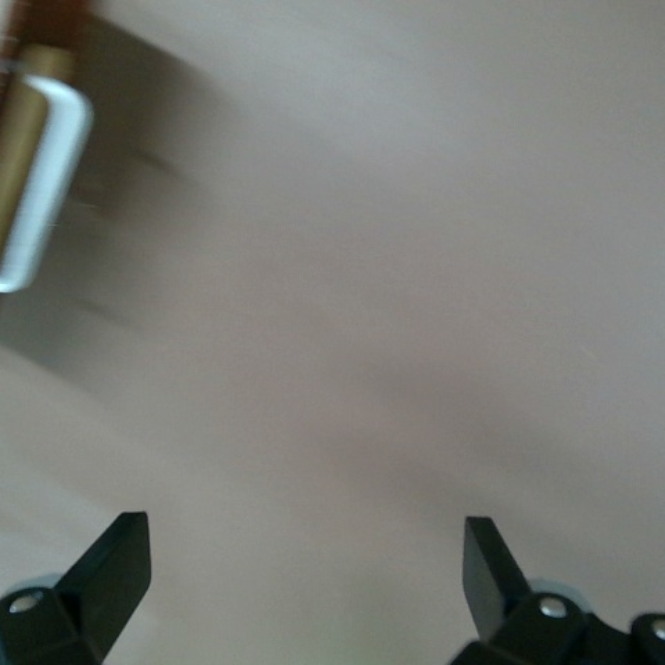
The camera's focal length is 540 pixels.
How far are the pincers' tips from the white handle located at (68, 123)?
~35.2 centimetres
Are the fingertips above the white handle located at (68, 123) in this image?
no
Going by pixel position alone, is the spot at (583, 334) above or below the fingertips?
above
